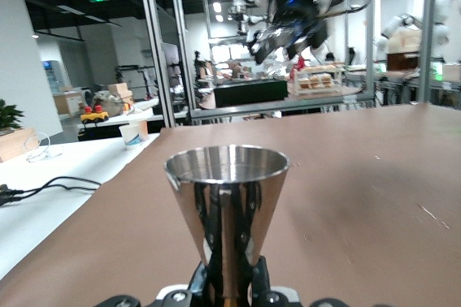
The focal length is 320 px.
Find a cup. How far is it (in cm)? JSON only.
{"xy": [128, 130], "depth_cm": 115.3}
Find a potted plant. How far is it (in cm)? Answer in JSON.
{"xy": [9, 138], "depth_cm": 121.7}
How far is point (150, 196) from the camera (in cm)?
67.3
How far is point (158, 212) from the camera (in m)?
0.59
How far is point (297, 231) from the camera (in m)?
0.48
